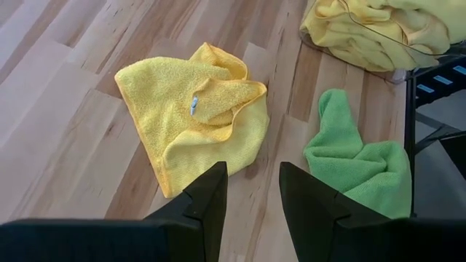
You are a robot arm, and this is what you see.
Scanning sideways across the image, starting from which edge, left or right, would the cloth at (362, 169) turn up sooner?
right
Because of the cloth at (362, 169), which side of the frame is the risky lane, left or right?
right
